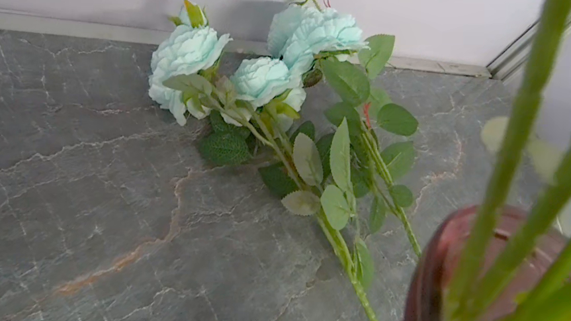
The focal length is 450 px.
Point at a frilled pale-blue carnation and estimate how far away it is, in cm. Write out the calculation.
Location: (327, 29)
Endpoints: (281, 53), (355, 20)
Size in the image = sqrt((355 - 281)**2 + (53 - 20)**2) = 81 px
Physical size ~ 7.2 cm
Depth = focal length * physical size / size in the image = 450 * 7.2 / 81 = 40.0 cm
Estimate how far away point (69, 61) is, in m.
0.346
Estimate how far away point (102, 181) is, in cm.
30.7
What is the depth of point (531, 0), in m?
0.678
